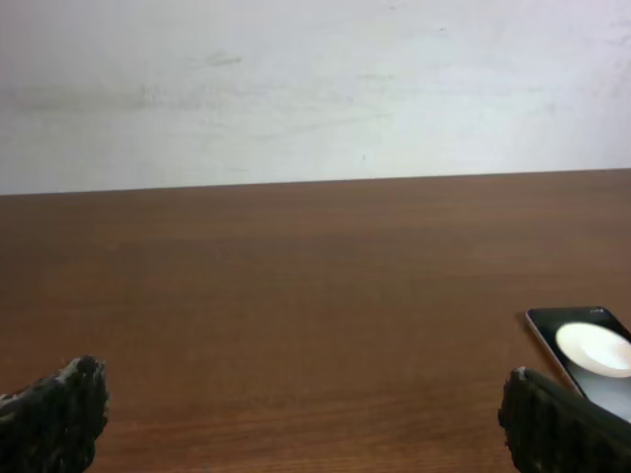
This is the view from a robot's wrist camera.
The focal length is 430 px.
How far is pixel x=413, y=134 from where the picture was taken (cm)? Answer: I'd say 61 centimetres.
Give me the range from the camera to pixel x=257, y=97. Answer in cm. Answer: Approximately 56 centimetres.
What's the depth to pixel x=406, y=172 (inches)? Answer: Its depth is about 25 inches.
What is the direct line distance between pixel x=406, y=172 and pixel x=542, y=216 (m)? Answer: Straight line: 0.19 metres.
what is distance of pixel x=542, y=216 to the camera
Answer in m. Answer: I'd estimate 0.53 metres.
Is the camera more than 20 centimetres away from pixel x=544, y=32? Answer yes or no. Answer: Yes.
